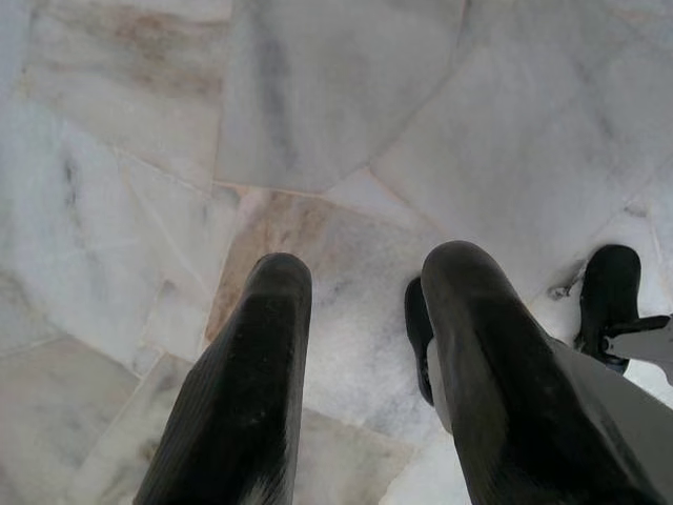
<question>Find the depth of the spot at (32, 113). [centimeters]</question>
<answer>approximately 68.3 centimeters</answer>
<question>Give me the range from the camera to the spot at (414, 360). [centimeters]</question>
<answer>approximately 65.2 centimeters</answer>
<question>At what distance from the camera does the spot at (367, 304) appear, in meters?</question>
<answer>approximately 0.650 meters</answer>
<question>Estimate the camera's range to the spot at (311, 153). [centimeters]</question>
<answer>approximately 64.1 centimeters</answer>
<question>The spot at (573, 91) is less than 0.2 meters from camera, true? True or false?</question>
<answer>false</answer>
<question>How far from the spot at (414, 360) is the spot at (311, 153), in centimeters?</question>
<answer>approximately 35.0 centimeters</answer>
